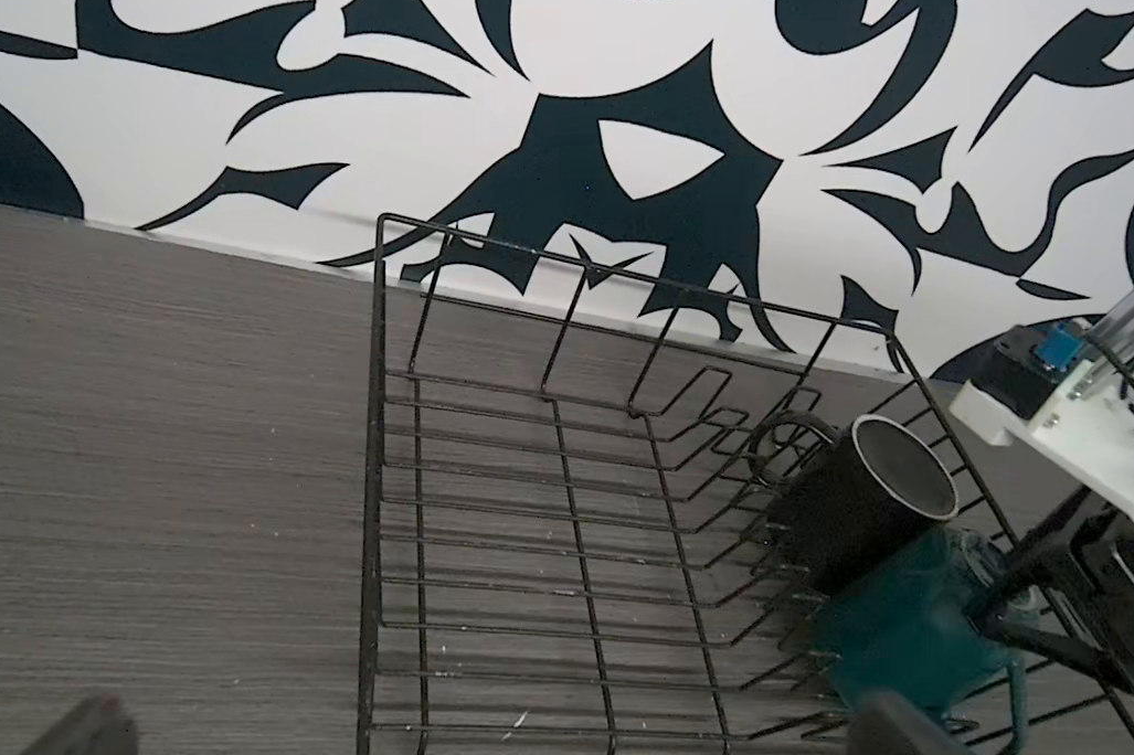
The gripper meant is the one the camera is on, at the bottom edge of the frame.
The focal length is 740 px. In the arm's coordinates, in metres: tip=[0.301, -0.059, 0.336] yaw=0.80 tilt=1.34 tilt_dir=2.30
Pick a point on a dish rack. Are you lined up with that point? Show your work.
Dish rack: pixel (591, 663)
Going straight down, the gripper lands: below the picture
Gap right in the picture ≈ 0.174 m
Gap up in the picture ≈ 0.181 m
Picture right, in the arm's axes = (cos(yaw), sin(yaw)) = (cos(0.80), sin(0.80)) = (0.697, 0.717)
Picture up, in the arm's axes = (-sin(yaw), cos(yaw)) = (-0.717, 0.697)
Move = gap right * picture right + gap up * picture up = 0.174 * (0.697, 0.717) + 0.181 * (-0.717, 0.697) = (-0.008, 0.251) m
New position = tip + move = (0.301, -0.059) + (-0.008, 0.251) = (0.293, 0.192) m
Distance to move = sqrt((-0.008)^2 + 0.251^2) = 0.251 m
Lined up (within 0.02 m)? 0.251 >= 0.02, so no
